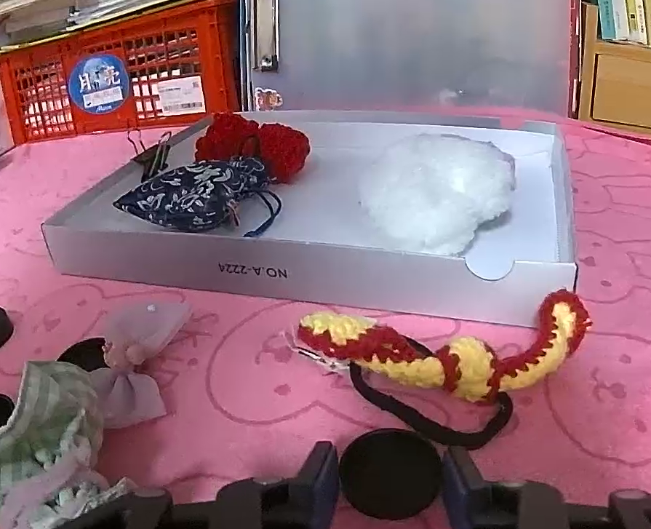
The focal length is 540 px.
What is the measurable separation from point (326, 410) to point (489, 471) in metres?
0.066

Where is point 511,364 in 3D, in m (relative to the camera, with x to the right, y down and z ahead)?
(0.067, 0.036, 0.186)

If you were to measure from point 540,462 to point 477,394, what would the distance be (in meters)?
0.034

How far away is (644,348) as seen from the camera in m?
0.207

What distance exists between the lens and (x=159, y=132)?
0.588 meters

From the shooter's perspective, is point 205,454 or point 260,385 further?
point 260,385

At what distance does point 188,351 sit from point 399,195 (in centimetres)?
12.8

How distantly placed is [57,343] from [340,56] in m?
0.397

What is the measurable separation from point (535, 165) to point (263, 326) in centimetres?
25.5

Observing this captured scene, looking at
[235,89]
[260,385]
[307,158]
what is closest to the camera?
[260,385]

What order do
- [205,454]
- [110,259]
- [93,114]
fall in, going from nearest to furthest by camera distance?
1. [205,454]
2. [110,259]
3. [93,114]

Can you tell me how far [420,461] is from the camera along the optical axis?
0.477ft

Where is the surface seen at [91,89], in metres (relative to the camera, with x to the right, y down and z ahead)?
(-0.303, -0.228, 0.627)

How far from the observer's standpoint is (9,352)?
0.834 ft

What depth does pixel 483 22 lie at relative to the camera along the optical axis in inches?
18.60

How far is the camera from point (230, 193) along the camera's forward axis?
32.4 cm

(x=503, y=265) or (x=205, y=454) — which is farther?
(x=503, y=265)

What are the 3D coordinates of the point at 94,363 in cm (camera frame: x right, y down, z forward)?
(-10.4, 4.1, 22.3)

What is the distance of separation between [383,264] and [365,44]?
1.178 ft

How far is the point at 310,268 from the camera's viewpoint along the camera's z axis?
0.813 feet

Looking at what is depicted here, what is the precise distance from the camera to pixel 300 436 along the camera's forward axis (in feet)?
0.622

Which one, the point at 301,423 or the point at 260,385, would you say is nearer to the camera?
the point at 301,423

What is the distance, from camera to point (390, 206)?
273 mm
